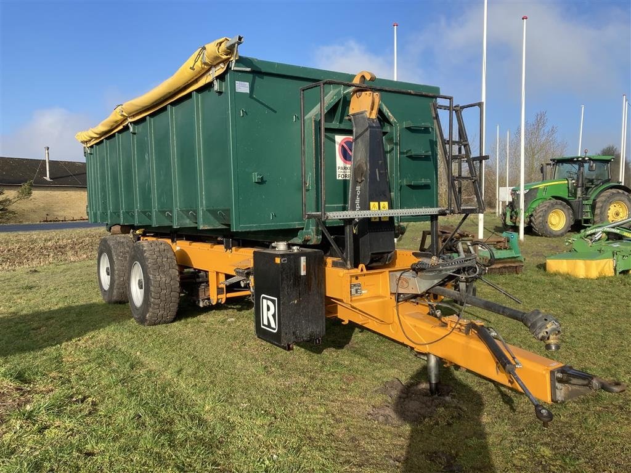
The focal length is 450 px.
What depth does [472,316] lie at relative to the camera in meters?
5.71

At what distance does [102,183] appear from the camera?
8.19 m

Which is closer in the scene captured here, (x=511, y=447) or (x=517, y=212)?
(x=511, y=447)

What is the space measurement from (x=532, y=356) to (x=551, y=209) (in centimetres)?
1428

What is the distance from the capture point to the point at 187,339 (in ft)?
17.1

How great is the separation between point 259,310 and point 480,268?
1.83m

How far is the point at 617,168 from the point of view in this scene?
37531 millimetres

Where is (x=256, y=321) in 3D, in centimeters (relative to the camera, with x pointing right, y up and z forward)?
(-52, -75, 395)

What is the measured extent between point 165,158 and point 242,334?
2339 mm

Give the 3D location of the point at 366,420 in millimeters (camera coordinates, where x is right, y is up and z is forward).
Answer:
(378, -1351, 3311)

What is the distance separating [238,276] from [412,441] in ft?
7.84

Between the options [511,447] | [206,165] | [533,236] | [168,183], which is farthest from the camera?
[533,236]

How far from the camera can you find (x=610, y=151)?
52.8 metres

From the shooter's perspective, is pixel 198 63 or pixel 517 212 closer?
pixel 198 63

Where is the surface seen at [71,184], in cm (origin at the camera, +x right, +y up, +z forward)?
(-2503, 533, 4619)

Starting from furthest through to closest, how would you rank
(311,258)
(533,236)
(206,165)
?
(533,236) > (206,165) > (311,258)

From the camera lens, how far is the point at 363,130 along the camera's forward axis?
12.3 feet

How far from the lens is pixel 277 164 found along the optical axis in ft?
13.7

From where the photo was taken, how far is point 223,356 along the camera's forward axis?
462cm

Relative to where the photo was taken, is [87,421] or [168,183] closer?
[87,421]

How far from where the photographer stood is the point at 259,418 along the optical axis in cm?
331

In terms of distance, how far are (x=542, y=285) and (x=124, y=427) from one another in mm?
6865

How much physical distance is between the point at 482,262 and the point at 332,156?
1727 millimetres
